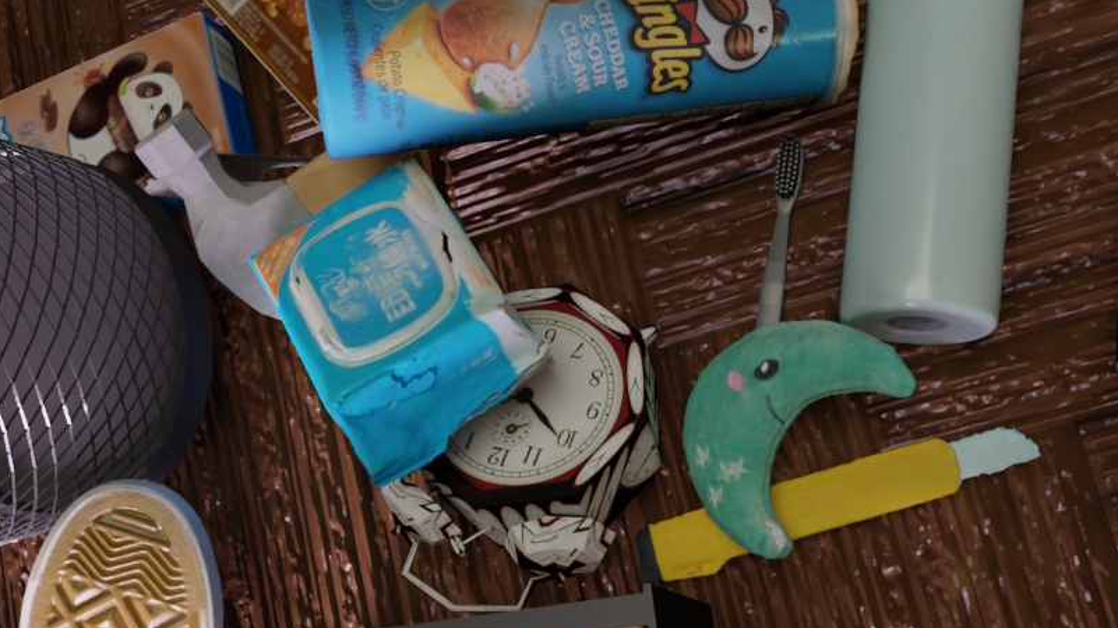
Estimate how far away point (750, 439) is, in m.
0.535
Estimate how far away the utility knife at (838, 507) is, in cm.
56.1
